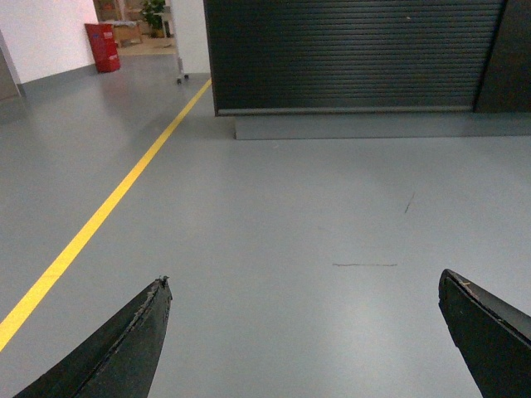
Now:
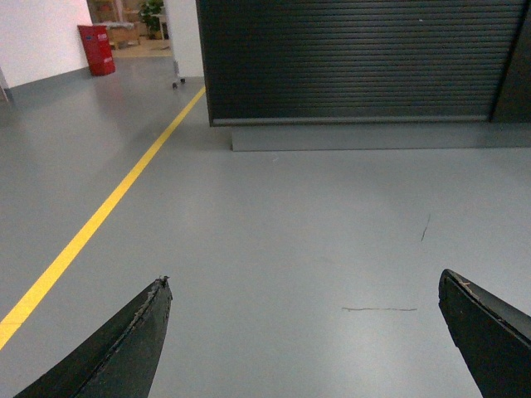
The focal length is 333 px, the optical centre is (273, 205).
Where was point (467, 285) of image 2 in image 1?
on the gripper
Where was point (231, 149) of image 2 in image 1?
[235, 138]
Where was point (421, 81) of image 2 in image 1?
[410, 74]
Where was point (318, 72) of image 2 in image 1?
[315, 66]
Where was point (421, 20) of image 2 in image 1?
[408, 17]
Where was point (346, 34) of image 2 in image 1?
[341, 30]
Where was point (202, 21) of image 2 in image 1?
[210, 19]
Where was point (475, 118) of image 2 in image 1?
[460, 109]
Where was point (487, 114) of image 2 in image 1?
[471, 105]
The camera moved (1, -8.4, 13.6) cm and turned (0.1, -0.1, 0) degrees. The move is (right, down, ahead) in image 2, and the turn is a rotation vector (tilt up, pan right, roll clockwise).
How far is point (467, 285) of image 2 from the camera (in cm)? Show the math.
Match in image 1: it moves with the camera, so can't triangulate
Estimated depth ≈ 8.7 cm
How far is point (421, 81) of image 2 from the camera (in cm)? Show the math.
Match in image 1: (410, 74)
Lens distortion: small
Corrected for the turn = (410, 74) rotated by (-0.1, 0.1, 0) degrees = (411, 75)
Disparity in x = 411 - 421 = -10 px
Pixels from centre = 411 - 273 = 138 px
Depth = (focal length * move right - pixels from centre * move ahead) / disparity = (333 * 1 - 138 * 13.6) / (-10) = (333 - 1876.8) / (-10) = -1543.8 / (-10) = 154.4 cm
